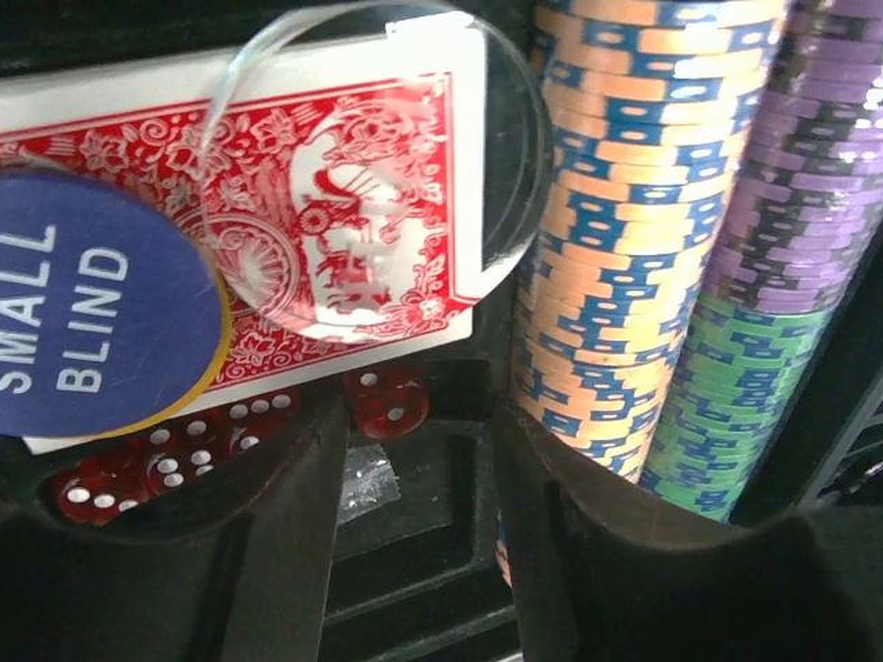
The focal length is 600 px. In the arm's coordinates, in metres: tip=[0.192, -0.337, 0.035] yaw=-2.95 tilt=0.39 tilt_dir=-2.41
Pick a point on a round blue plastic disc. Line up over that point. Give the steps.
Round blue plastic disc: at (39, 317)
Going straight down, the gripper lands at: (415, 407)
Offset right in the image ≈ -0.063 m
Offset up in the image ≈ 0.055 m
Image right, in the arm's axes = (cos(yaw), sin(yaw)) = (cos(-2.95), sin(-2.95)) = (-0.982, -0.190)
Image up, in the arm's axes = (-sin(yaw), cos(yaw)) = (0.190, -0.982)
Move = offset right · image right + offset up · image up = -0.063 · (-0.982, -0.190) + 0.055 · (0.190, -0.982) = (0.072, -0.042) m
Target = tip + move = (0.192, -0.337) + (0.072, -0.042) = (0.264, -0.379) m
Distance to move = √(0.072² + (-0.042)²) = 0.083 m
Lined up before moving (within 0.02 m)? 0.083 ≥ 0.02, so no
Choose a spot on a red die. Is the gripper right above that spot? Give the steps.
Red die: at (385, 386)
Going straight down, the gripper lands at: (415, 407)
Offset right in the image ≈ -0.008 m
Offset up in the image ≈ 0.013 m
Image right, in the arm's axes = (cos(yaw), sin(yaw)) = (cos(-2.95), sin(-2.95)) = (-0.982, -0.190)
Image up, in the arm's axes = (-sin(yaw), cos(yaw)) = (0.190, -0.982)
Move = offset right · image right + offset up · image up = -0.008 · (-0.982, -0.190) + 0.013 · (0.190, -0.982) = (0.010, -0.011) m
Target = tip + move = (0.192, -0.337) + (0.010, -0.011) = (0.202, -0.348) m
Distance to move = √(0.010² + (-0.011)²) = 0.015 m
Lined up (within 0.02 m)? 0.015 < 0.02, so yes
